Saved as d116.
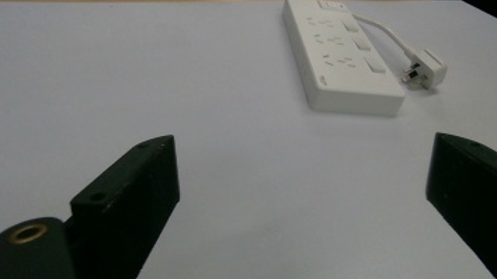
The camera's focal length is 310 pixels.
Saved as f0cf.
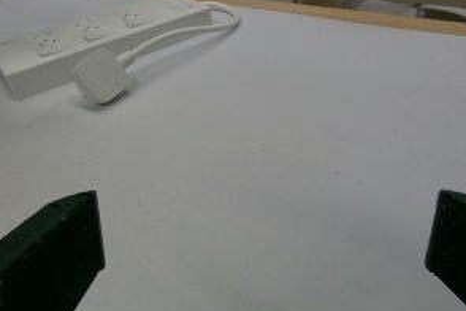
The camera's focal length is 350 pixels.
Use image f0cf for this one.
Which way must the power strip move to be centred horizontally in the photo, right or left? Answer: right
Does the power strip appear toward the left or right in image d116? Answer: right
